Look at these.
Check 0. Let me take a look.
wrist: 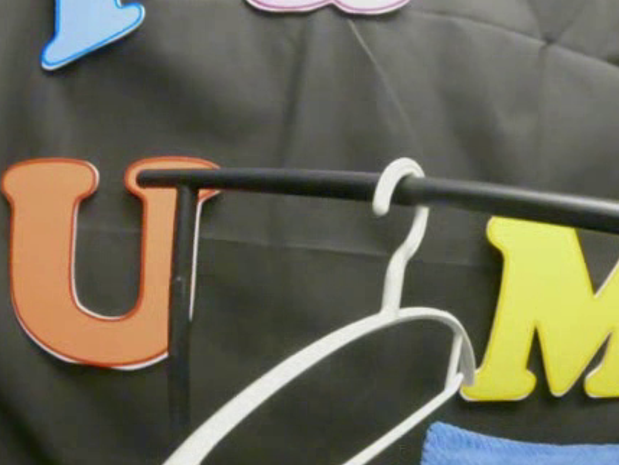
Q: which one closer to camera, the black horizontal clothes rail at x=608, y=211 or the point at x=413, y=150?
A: black horizontal clothes rail at x=608, y=211
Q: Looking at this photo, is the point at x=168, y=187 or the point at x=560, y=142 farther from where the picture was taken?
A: point at x=560, y=142
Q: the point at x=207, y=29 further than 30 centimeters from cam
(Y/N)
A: Y
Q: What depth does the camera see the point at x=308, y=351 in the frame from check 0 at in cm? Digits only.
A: 17.0
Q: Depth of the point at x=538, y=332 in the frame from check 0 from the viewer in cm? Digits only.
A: 54.4
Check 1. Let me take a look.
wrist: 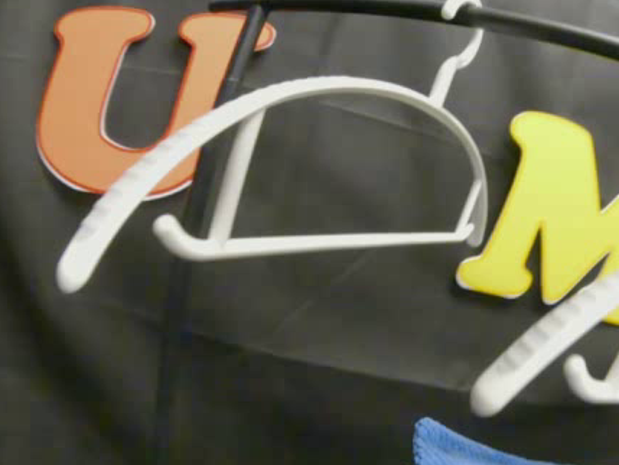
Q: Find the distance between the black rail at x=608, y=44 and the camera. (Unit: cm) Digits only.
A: 18.9
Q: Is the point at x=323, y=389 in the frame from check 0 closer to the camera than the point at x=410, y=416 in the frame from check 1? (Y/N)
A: Y
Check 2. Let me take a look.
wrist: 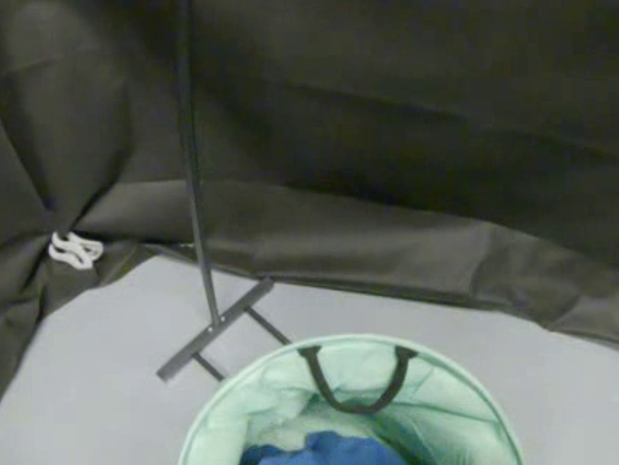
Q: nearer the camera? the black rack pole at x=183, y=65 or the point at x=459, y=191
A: black rack pole at x=183, y=65
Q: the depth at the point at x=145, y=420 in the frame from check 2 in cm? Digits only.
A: 83.0
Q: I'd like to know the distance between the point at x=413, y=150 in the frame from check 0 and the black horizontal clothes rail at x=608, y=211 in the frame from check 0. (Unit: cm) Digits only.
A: 38.4
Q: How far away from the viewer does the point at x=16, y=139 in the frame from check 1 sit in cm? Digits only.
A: 54.5
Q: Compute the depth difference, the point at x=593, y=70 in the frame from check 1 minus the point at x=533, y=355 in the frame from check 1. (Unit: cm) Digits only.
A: 40.4
